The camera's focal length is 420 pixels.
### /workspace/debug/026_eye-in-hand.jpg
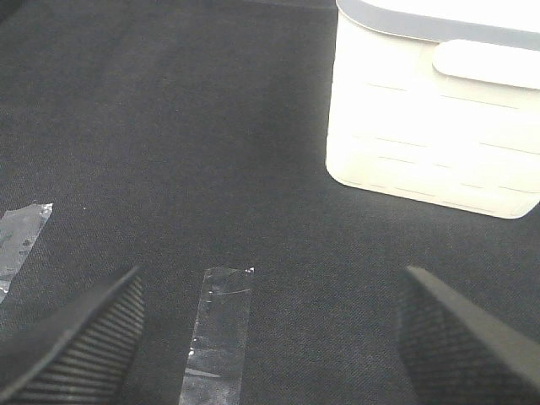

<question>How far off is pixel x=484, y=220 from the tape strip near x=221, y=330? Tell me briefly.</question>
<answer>About 28.1 cm.</answer>
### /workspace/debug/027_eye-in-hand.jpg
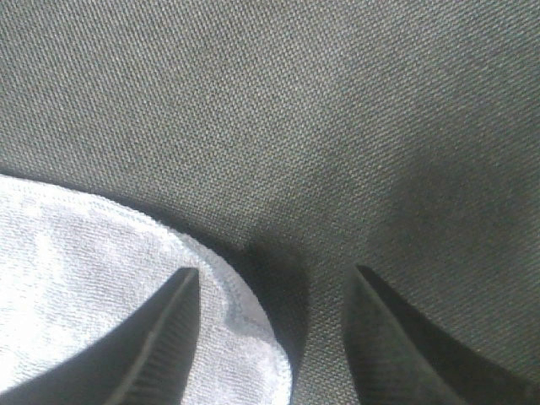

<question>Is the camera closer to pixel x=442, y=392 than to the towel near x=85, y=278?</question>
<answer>yes</answer>
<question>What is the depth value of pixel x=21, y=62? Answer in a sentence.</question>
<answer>It's roughly 16.7 cm from the lens.</answer>
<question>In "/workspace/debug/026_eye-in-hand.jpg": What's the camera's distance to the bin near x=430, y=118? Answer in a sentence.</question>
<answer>I'd estimate 35.1 cm.</answer>
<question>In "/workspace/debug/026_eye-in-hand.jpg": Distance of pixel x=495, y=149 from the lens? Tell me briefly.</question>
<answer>36.0 cm or so.</answer>
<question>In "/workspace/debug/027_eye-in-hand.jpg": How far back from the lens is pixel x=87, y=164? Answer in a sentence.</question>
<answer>The camera is 16.4 cm from pixel x=87, y=164.</answer>
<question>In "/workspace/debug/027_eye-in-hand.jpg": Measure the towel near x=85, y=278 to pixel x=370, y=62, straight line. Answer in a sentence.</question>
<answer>I get 13.9 cm.</answer>
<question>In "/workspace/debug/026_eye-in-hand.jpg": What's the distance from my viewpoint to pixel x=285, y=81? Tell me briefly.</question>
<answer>Looks like 56.3 cm.</answer>
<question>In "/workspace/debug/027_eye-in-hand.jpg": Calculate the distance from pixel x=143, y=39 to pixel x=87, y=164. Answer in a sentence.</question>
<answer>My estimate is 5.3 cm.</answer>
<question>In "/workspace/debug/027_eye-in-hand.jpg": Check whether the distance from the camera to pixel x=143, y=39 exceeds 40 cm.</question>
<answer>no</answer>
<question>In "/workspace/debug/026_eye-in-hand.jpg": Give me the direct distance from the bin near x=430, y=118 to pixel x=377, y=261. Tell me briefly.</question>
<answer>13.8 cm or so.</answer>
